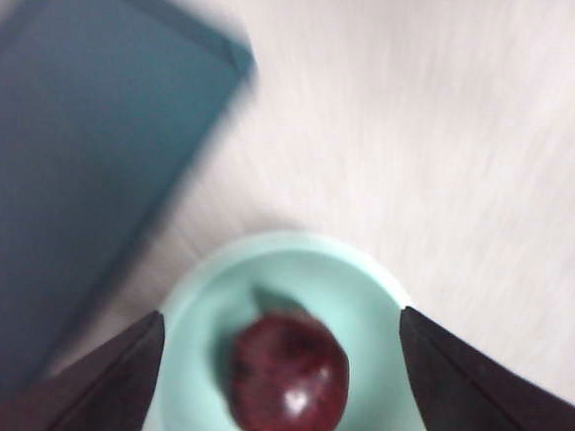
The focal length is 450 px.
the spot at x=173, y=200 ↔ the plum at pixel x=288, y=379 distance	12.6 centimetres.
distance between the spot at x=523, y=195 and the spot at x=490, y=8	12.9 centimetres.
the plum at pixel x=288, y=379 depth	18.7 centimetres.
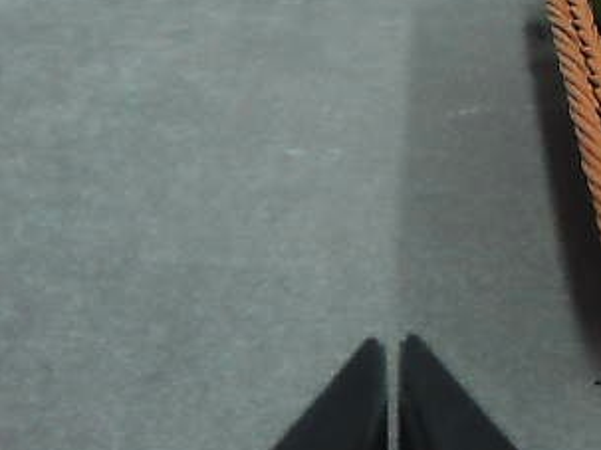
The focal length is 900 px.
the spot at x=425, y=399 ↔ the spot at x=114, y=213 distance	26.2 centimetres.
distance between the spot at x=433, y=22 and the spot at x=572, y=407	26.4 centimetres.
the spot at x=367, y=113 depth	40.0 centimetres.
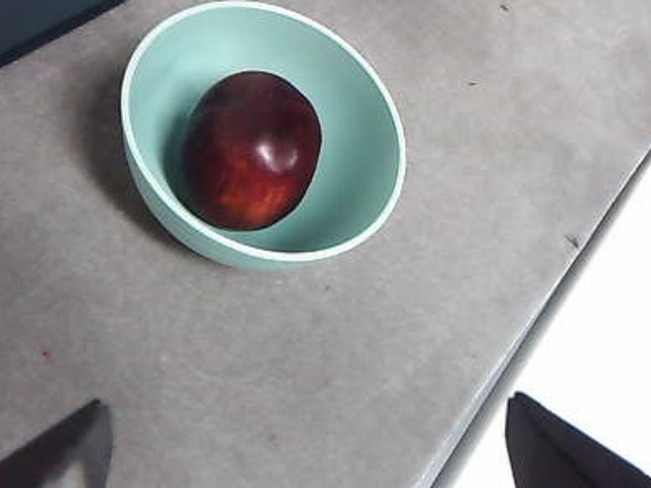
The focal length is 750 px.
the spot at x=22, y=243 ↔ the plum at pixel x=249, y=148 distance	9.9 centimetres.
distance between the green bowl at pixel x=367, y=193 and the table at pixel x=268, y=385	9.6 centimetres.
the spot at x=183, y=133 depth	33.9 centimetres.
